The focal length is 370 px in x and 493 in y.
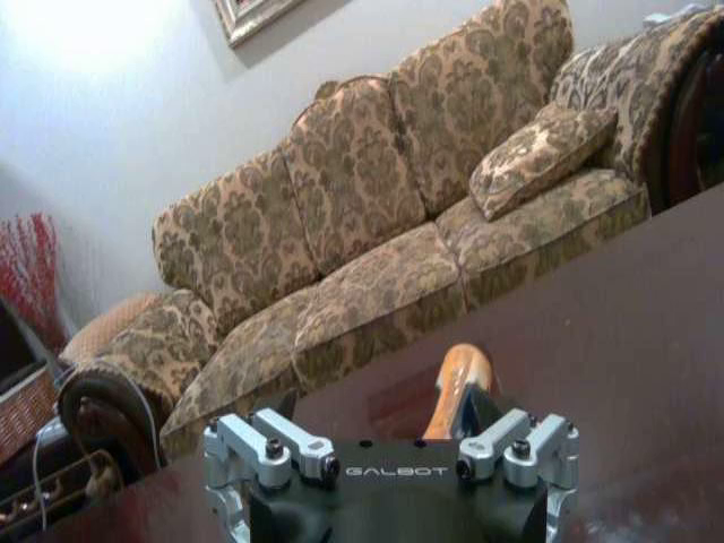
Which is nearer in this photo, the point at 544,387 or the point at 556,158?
the point at 544,387

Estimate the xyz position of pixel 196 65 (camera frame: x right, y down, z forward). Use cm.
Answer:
(-87.3, -82.4, 188.7)

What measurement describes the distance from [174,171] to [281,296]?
878 mm

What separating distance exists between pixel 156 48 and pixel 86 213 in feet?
2.721

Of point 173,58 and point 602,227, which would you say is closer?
point 602,227

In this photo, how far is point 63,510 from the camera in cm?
149.2

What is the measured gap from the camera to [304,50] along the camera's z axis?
1.852 metres

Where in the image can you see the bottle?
[458,390]

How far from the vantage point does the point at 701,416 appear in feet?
1.195

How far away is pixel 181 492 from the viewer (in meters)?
0.720

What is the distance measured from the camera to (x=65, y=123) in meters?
1.984

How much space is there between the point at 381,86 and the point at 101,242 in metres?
1.749

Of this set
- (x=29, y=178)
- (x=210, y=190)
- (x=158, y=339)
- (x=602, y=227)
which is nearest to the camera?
(x=602, y=227)

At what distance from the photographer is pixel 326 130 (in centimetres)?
166.1

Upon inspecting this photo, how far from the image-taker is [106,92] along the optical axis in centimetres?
193.6

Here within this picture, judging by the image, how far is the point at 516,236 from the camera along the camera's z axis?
1.065 metres

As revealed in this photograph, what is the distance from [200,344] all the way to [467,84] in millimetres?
1421

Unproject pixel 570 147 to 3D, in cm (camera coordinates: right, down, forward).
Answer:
(62.9, -29.8, 111.6)
